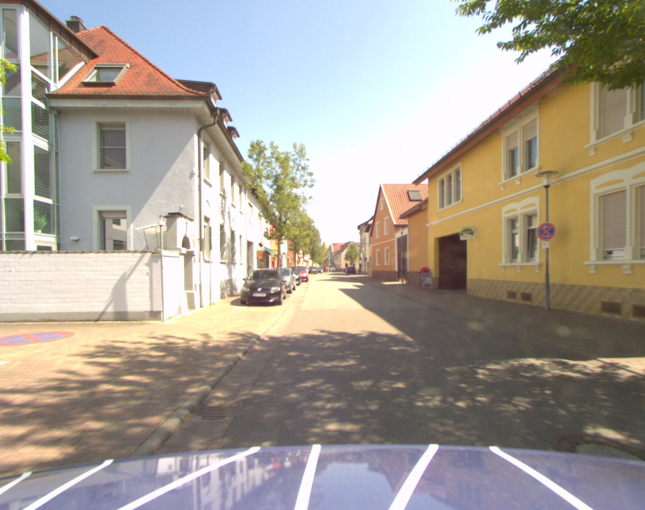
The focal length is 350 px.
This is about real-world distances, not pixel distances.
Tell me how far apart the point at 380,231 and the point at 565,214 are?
1070 inches

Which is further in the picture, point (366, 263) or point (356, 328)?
point (366, 263)

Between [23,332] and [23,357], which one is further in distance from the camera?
[23,332]

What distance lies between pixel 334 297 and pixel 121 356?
37.8 ft

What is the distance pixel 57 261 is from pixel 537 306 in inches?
595

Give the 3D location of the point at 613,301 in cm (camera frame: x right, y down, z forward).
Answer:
(770, 126, 927)

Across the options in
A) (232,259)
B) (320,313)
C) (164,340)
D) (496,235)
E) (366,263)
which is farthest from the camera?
(366,263)

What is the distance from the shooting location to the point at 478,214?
54.5ft

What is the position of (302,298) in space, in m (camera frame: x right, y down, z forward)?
(-1.08, 2.31, 18.28)

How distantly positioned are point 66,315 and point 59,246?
4.05 meters

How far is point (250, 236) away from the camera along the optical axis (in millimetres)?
24171

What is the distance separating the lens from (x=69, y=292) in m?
9.26

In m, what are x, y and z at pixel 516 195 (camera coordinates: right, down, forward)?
(7.34, -2.24, 13.38)

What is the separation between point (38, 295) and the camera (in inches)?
361

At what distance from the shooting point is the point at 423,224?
79.3 feet

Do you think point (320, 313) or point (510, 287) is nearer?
point (320, 313)

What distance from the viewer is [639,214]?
879 centimetres

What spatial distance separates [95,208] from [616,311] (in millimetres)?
16351

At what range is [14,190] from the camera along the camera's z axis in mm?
12732

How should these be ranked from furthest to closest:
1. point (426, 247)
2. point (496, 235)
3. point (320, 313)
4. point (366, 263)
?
point (366, 263) > point (426, 247) > point (496, 235) > point (320, 313)

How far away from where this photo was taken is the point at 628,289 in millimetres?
8869

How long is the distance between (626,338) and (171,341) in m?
9.72

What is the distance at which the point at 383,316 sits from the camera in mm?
10785
